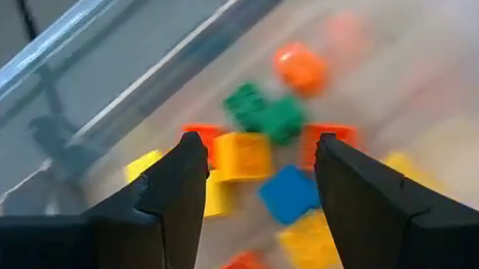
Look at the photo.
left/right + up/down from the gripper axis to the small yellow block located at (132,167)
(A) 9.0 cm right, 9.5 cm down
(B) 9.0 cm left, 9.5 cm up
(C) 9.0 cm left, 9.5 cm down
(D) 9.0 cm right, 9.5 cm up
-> (C)
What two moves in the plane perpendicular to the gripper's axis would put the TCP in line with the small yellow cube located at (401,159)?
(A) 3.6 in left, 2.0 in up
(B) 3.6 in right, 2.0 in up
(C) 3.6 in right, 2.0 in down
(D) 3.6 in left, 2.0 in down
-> (C)
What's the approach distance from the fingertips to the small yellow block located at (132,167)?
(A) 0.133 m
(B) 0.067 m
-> (A)
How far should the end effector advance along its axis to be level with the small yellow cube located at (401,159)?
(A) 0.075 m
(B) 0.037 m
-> (A)
